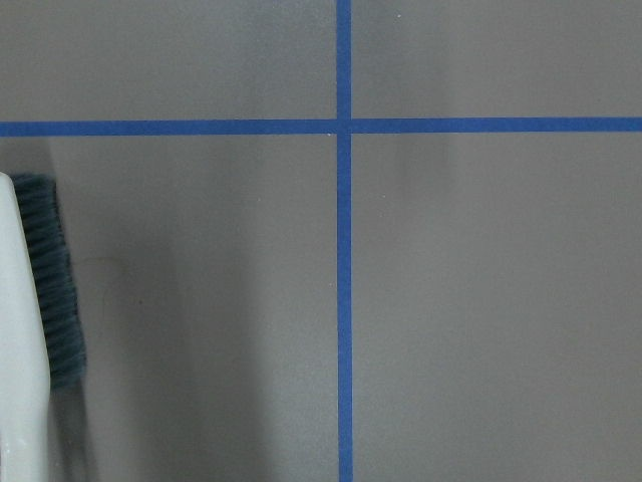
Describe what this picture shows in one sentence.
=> A plain grey surface is crossed by two blue lines that meet at right angles, with part of a white object with dark bristles, like a brush, at the left edge.
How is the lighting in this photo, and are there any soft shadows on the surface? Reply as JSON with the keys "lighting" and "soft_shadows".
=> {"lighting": "dim", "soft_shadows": true}
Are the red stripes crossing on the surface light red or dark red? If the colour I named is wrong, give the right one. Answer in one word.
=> Blue
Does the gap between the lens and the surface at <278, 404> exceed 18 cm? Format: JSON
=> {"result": true}
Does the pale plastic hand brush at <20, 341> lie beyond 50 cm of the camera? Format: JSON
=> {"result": false}
